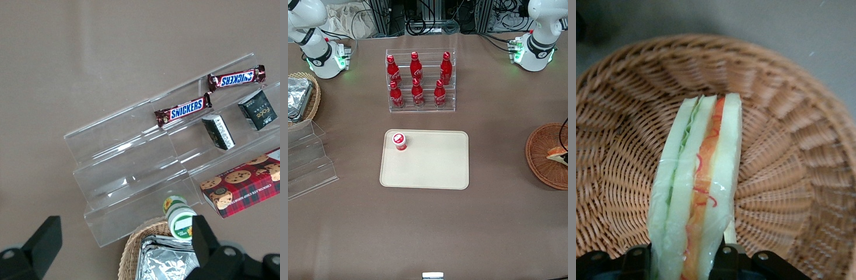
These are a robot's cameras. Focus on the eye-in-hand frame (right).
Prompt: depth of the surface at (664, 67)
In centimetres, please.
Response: 18.8 cm

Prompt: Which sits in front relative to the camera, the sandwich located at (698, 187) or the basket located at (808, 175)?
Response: the sandwich

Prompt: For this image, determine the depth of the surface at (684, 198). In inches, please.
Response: 5.0 in

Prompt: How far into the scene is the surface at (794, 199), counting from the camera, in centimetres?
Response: 22.1 cm

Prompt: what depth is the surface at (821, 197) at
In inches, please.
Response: 8.3 in

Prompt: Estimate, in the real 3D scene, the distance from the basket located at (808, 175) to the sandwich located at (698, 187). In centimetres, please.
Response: 12.8 cm

